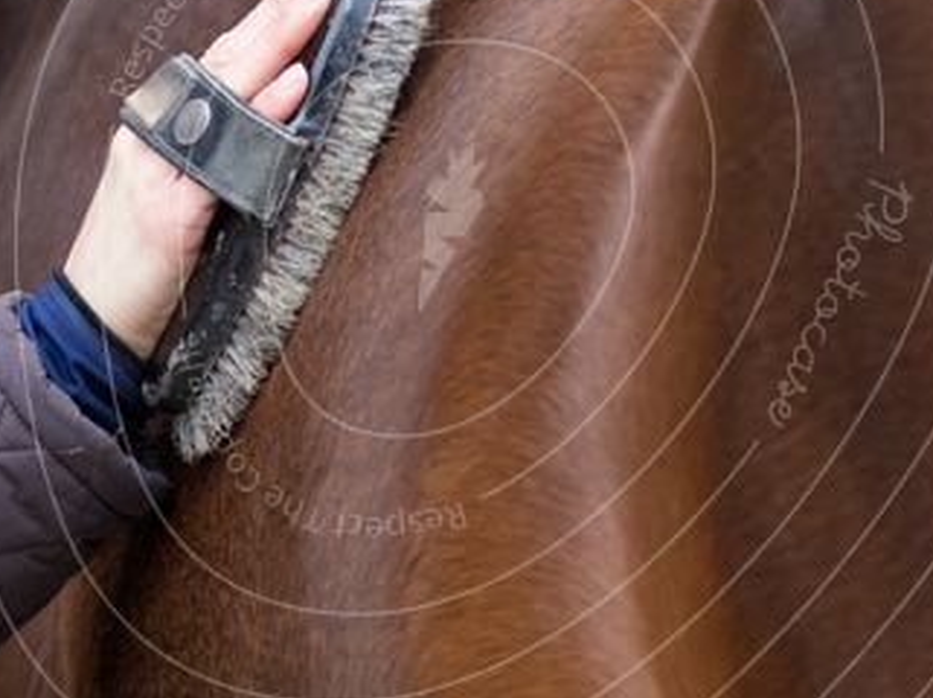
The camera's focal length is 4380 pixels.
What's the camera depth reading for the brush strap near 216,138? around 1.53 m
